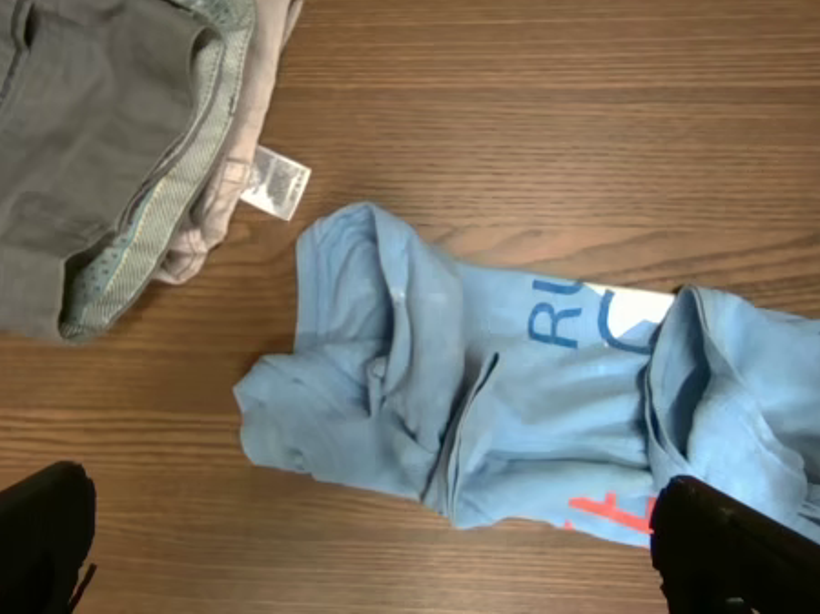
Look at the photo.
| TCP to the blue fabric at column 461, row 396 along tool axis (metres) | 0.195 |
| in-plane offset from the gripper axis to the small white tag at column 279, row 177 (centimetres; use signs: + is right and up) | [-6.3, -3.2] |
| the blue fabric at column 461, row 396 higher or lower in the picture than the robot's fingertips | higher |
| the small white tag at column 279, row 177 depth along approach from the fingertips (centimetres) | 30.0 |
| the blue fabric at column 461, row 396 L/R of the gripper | right |
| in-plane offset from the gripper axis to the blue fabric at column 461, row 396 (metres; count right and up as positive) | [0.046, -0.125] |
